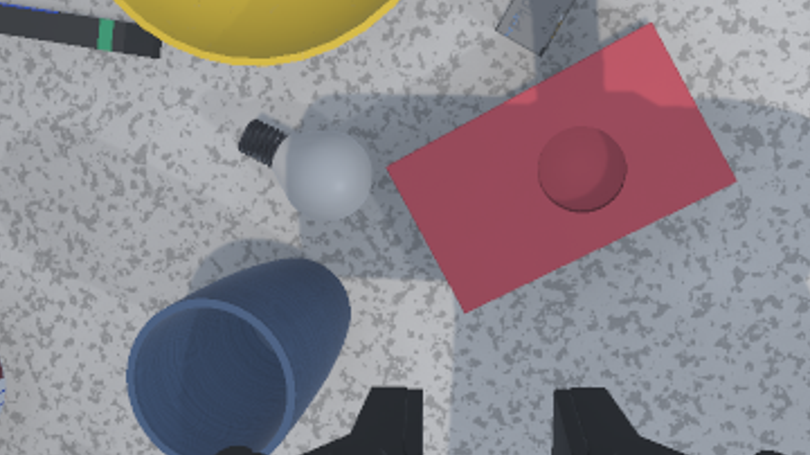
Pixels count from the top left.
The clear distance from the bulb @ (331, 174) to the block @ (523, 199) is 8 mm.
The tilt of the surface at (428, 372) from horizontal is 0°.
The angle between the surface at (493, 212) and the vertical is 90°.
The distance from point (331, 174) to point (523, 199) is 77 mm.
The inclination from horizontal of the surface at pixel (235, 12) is 46°.
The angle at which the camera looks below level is 75°.
